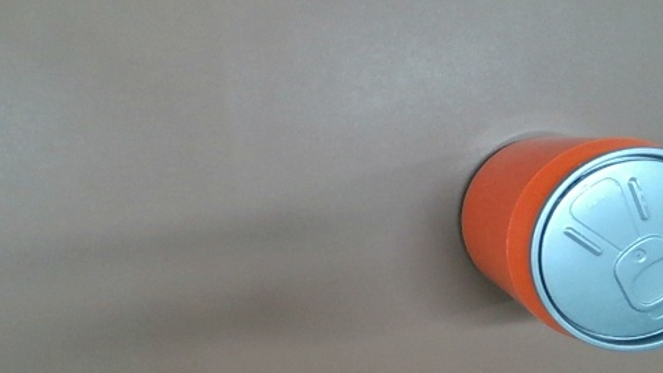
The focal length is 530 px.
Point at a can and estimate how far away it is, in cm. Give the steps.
Position in the image: (612, 234)
Endpoints: (564, 332), (637, 139)
Apparent size = sqrt((637 - 564)^2 + (332 - 139)^2) = 206 px
Physical size ≈ 16.4 cm
Depth = focal length * physical size / apparent size = 530 * 16.4 / 206 = 42.2 cm
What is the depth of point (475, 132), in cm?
61.1
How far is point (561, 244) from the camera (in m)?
0.423
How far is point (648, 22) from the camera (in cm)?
58.4
